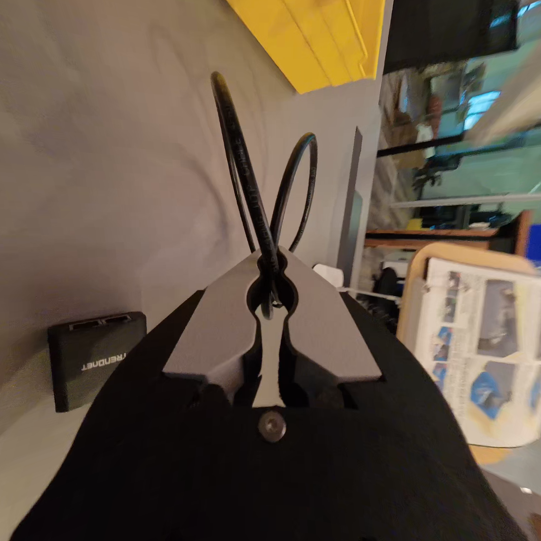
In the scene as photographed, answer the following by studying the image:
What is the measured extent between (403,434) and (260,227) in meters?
0.080

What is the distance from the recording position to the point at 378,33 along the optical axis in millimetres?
270

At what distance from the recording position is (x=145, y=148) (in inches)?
7.04

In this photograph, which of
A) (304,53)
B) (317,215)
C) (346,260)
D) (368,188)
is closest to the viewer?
(304,53)

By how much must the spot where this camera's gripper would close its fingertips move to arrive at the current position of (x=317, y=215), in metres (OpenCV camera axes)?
(0.086, -0.087, 0.265)

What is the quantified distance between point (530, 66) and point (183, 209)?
0.212 meters

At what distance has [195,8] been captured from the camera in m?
0.199

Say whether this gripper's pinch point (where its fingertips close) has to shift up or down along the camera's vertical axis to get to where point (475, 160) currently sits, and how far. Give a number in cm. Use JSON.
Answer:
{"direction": "up", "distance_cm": 224.1}

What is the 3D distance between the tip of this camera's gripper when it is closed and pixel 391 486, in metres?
0.125

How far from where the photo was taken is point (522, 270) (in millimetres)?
379

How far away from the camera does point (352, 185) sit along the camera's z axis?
540 millimetres

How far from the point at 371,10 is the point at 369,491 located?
0.435 meters

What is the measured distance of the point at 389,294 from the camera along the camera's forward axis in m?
1.872

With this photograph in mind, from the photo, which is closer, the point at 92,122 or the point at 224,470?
the point at 224,470

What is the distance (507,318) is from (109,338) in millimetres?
547

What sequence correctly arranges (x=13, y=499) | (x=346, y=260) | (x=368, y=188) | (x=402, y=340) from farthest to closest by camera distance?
(x=368, y=188) > (x=346, y=260) > (x=402, y=340) > (x=13, y=499)

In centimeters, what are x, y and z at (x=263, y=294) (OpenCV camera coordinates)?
(-0.4, 1.3, 12.4)

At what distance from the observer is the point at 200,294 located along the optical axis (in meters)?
0.093

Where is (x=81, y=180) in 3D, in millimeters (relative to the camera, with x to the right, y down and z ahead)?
(-125, -60, 150)

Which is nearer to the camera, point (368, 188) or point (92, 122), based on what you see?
point (92, 122)

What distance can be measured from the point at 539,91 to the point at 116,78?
226 mm

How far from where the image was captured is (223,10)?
0.220 m

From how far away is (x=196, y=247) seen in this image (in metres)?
0.225

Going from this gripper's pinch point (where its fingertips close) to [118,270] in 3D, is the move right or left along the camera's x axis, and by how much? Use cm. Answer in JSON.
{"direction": "left", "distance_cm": 11.6}

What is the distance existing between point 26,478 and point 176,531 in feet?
0.645

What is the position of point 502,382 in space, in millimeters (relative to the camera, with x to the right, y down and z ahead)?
(381, 184, 373)

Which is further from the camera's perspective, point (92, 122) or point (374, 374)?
point (92, 122)
